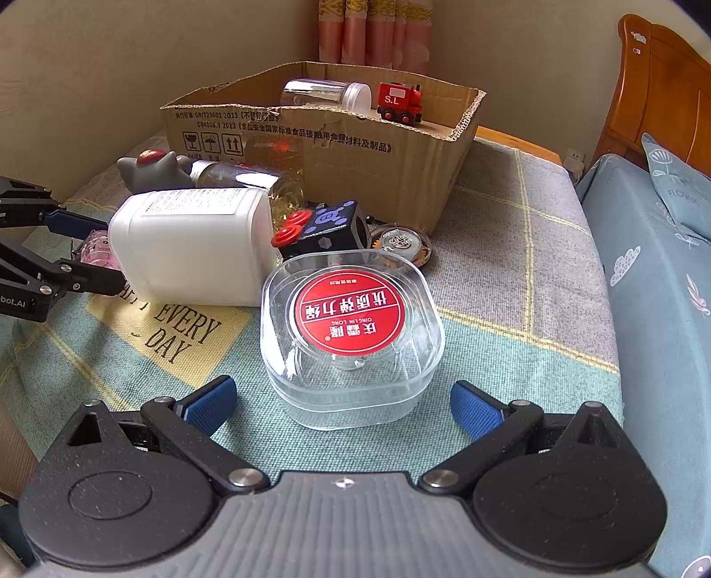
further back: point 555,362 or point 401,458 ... point 555,362
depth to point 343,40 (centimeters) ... 57.8
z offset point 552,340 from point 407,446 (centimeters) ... 3.6
